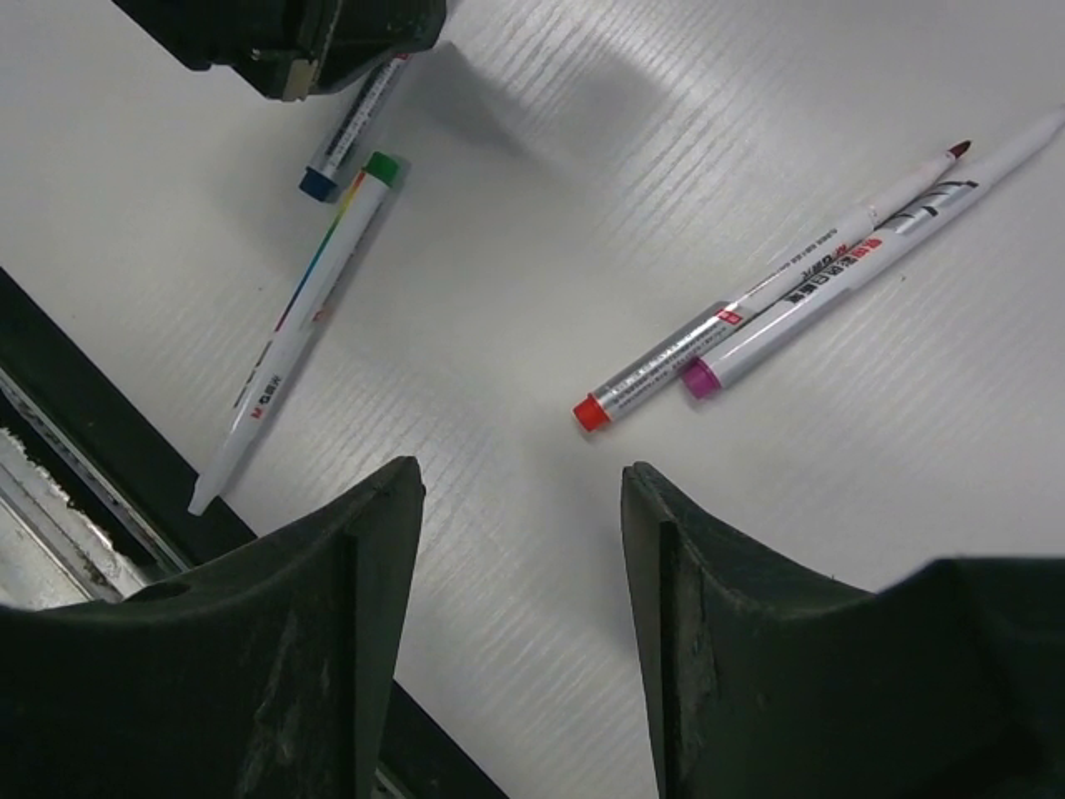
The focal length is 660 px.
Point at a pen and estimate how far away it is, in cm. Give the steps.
Pixel: (659, 365)
Edge pixels: (581, 423), (967, 143)
Size in pixels = sqrt((967 - 581)^2 + (423 - 143)^2) = 477 px
Real size: about 13.4 cm
Depth = focal length * real size / size in pixels = 660 * 13.4 / 477 = 18.5 cm
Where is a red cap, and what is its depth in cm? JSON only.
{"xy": [589, 411], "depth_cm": 19.0}
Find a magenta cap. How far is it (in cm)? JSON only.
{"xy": [701, 382], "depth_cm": 18.7}
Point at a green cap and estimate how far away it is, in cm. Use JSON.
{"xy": [383, 167], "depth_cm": 20.1}
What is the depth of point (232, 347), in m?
0.21
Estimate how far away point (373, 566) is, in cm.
10.5
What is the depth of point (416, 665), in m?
0.20
